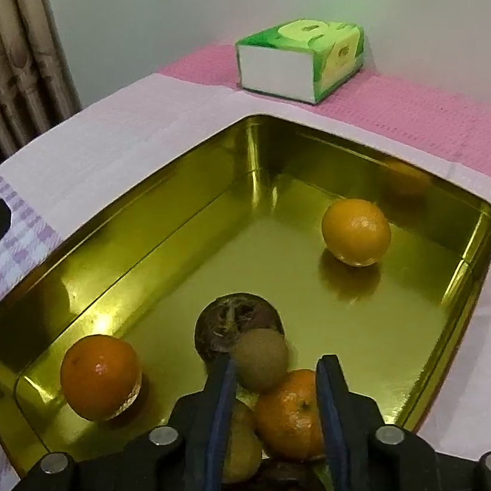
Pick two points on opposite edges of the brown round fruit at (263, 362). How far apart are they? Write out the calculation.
True span ≈ 2.5 cm
Edge pixels: (253, 329), (272, 390)
Apparent span = √((272 - 253)² + (390 - 329)²) = 64 px
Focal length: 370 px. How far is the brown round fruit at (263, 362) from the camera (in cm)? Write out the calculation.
Distance from the camera = focal length · true span / apparent span = 370 · 2.5 / 64 = 14.5 cm
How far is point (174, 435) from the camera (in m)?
0.076
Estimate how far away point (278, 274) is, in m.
0.209
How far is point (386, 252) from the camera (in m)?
0.195
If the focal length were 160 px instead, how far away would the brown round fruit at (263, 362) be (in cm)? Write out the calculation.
Distance from the camera = focal length · true span / apparent span = 160 · 2.5 / 64 = 6.2 cm
